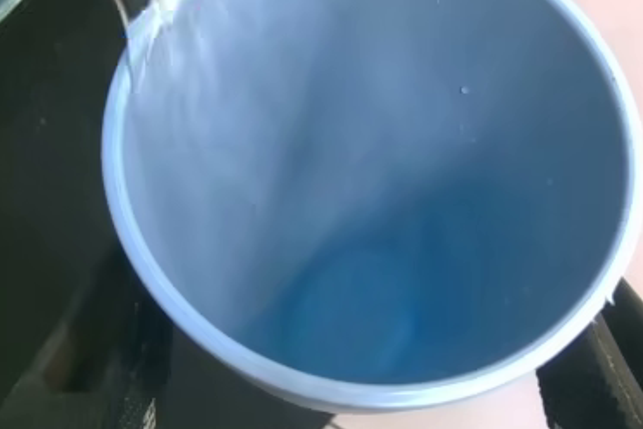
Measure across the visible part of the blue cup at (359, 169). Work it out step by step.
Real size: about 7.5 cm
Edge pixels: (104, 169), (640, 169)
Apparent size = 640 - 104 = 536 px
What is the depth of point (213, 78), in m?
0.103
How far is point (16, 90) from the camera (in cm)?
22.7
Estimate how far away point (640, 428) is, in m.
0.072
